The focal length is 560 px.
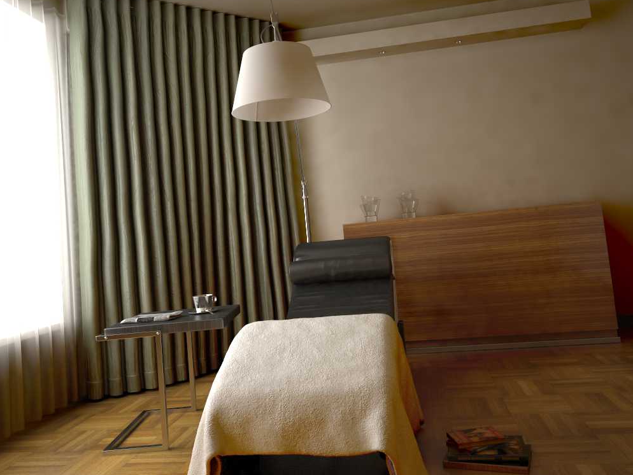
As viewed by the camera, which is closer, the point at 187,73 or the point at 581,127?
the point at 187,73

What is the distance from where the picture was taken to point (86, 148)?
3293 mm

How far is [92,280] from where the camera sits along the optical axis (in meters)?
3.31

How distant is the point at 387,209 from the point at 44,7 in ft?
8.73

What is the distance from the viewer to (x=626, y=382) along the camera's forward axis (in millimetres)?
2799

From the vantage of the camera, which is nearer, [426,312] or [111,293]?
[111,293]

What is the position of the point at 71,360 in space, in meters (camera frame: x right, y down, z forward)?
(-1.37, 0.68, 3.22)

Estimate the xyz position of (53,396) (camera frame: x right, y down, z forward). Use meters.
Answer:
(-1.37, 0.83, 3.03)

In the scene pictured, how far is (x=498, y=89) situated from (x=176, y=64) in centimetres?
234

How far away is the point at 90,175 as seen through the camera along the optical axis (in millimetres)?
3305

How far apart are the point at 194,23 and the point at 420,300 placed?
2.43m

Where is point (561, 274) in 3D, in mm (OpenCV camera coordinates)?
(1571, 232, 3652)

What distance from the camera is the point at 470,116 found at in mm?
4148

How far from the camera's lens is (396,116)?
424cm

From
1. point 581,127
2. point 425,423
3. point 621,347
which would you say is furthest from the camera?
point 581,127

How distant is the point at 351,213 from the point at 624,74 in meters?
2.22

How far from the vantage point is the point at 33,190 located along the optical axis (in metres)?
3.00

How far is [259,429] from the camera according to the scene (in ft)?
5.90

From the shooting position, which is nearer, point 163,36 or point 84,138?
point 84,138

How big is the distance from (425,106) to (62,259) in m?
2.72

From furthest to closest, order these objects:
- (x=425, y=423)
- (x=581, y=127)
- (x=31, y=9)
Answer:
(x=581, y=127), (x=31, y=9), (x=425, y=423)

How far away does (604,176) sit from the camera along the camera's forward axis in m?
4.01

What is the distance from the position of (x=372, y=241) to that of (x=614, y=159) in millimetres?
2014
